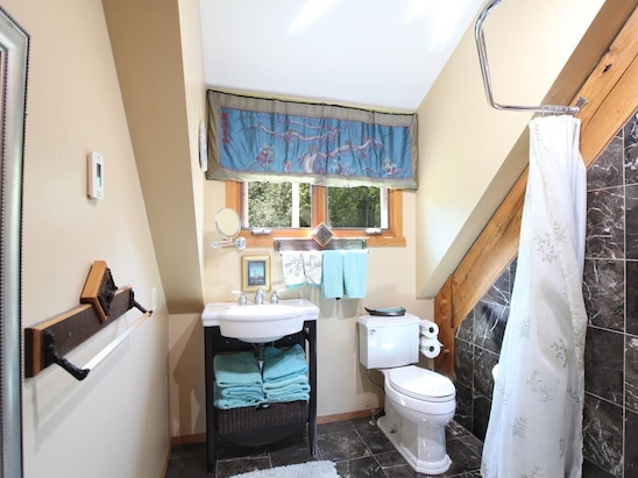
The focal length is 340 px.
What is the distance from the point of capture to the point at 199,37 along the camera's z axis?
5.94 feet

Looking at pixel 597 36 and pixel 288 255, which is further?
pixel 288 255

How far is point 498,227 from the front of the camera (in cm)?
208

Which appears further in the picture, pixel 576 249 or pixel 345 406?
pixel 345 406

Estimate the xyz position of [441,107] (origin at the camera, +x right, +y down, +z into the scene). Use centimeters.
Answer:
(83, -89, 228)

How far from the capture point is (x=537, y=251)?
5.19ft

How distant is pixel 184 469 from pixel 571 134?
2743mm

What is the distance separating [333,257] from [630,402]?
165cm

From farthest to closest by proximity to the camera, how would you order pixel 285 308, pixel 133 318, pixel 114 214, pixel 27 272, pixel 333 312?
1. pixel 333 312
2. pixel 285 308
3. pixel 133 318
4. pixel 114 214
5. pixel 27 272

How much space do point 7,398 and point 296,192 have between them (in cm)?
204

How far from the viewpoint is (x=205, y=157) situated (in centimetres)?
209

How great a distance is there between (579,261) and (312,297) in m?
1.60

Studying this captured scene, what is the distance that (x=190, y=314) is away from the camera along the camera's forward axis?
2291mm

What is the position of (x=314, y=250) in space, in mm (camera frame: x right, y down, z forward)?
(-28, 83, 2412)

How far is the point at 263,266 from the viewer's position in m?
2.37

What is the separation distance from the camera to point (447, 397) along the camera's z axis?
1.91 m

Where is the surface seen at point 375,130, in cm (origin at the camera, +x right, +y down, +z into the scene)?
(42, -80, 251)

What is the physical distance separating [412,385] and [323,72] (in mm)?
2063

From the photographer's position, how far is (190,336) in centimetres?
229

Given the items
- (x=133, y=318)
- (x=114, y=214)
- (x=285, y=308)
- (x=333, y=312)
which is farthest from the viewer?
(x=333, y=312)

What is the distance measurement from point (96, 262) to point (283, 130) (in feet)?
5.22

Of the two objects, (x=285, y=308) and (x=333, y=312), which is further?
(x=333, y=312)

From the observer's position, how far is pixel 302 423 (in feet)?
6.79
